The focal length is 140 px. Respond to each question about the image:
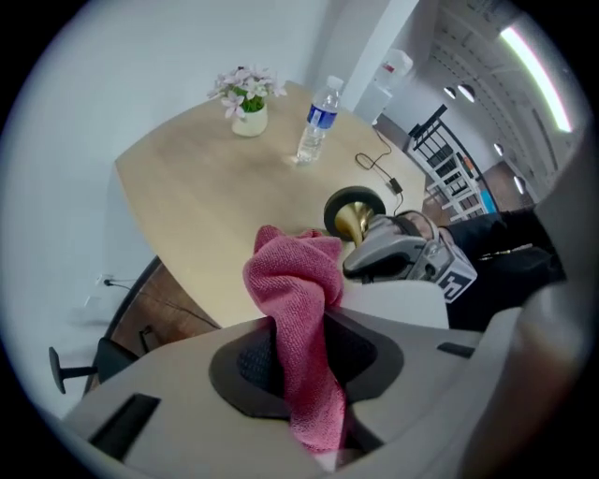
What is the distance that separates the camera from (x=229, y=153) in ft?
1.112

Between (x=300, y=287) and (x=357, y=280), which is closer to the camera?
(x=300, y=287)

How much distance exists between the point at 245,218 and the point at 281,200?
9.4cm

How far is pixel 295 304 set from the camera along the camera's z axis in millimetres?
77

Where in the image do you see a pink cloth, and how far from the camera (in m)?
(290, 280), 0.082 m

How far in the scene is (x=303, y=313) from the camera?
0.077 metres

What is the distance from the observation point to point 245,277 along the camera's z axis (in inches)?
3.21

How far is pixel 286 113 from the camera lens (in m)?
0.463

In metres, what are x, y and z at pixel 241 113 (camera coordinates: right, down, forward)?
(-0.153, -0.314, 0.278)

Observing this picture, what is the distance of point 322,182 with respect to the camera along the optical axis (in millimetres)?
380

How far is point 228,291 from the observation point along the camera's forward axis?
0.791 ft

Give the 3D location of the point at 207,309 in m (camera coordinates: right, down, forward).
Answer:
(-0.175, 0.138, 0.219)

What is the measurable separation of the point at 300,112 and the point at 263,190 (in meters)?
0.452

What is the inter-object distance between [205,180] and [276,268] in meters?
0.349

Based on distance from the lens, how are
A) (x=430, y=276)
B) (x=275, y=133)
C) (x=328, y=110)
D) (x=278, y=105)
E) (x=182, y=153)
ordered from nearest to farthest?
(x=430, y=276) < (x=328, y=110) < (x=182, y=153) < (x=275, y=133) < (x=278, y=105)

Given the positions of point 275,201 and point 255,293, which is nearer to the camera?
point 255,293

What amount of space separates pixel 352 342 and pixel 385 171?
611mm

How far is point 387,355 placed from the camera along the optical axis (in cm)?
4.1
